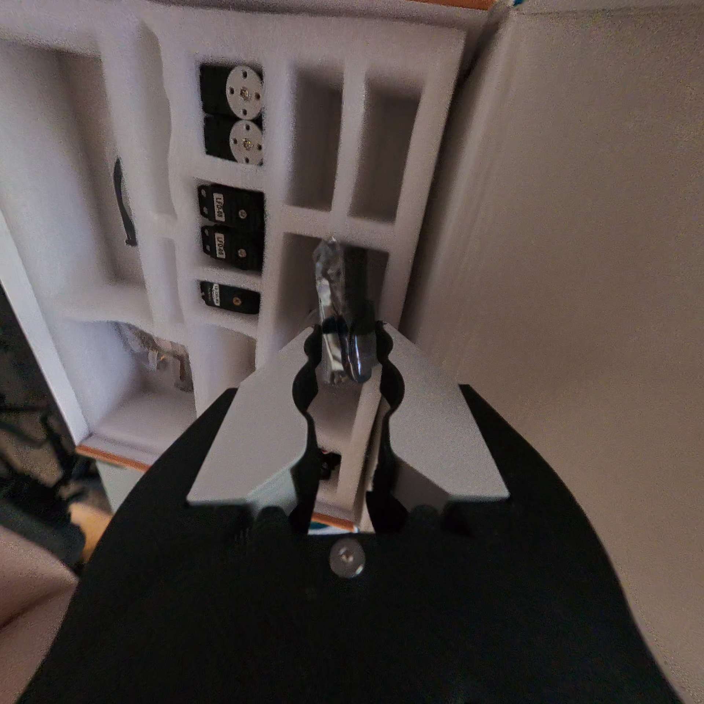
[request] Which is the far one, the spot at pixel x=661, y=192 or the spot at pixel x=607, y=388? Use a full sentence.
[reply] Between the spot at pixel x=607, y=388 and the spot at pixel x=661, y=192, the one that lies farther from the camera is the spot at pixel x=607, y=388.
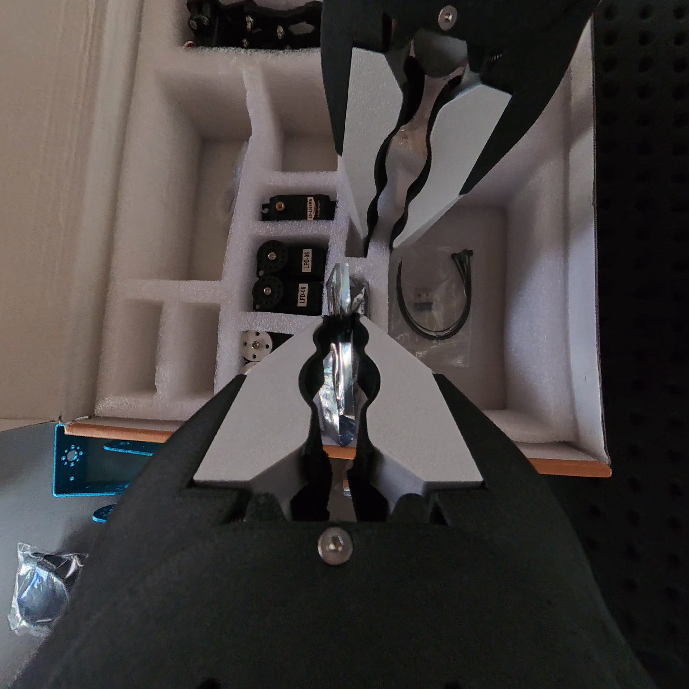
[request] Which is the far one, the spot at pixel x=92, y=227 or the spot at pixel x=554, y=50? Use a full sentence.
[reply] Between the spot at pixel x=554, y=50 and the spot at pixel x=92, y=227, the one that lies farther from the camera is the spot at pixel x=92, y=227.
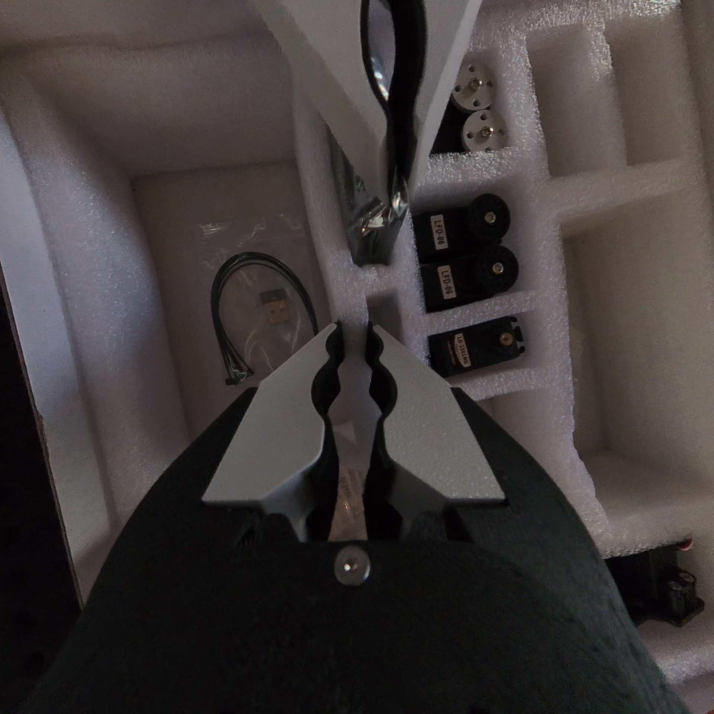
[request] Which is the far one, the spot at pixel x=473, y=363 or the spot at pixel x=621, y=335? Use a full sentence.
[reply] Between the spot at pixel x=621, y=335 and the spot at pixel x=473, y=363, the one that lies farther from the camera is the spot at pixel x=621, y=335.
